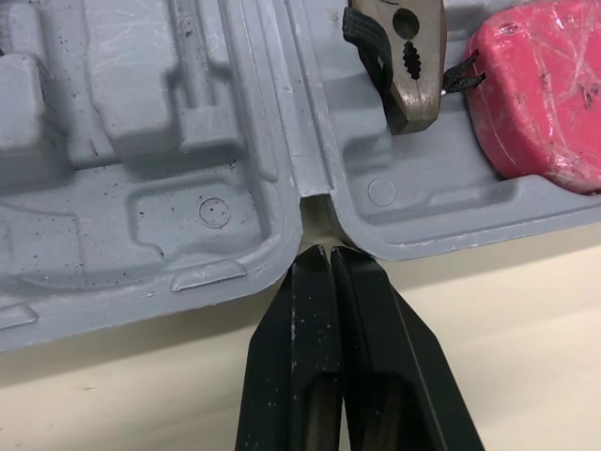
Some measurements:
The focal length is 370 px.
Guess how far point [507, 233] is from the lens. Use meters. Just the number.

0.092

Tell me how far into the scene point [562, 254] sits, measured from the camera. Use meters. Just the number.

0.114

Calculate the distance from point [194, 194] to point [147, 200]. Use meters. Just the number.

0.011

Find the distance between point [194, 194] and the camera. Use meters. Just the number.

0.094

depth check: point [147, 200] vs point [455, 63], which is farther

point [455, 63]

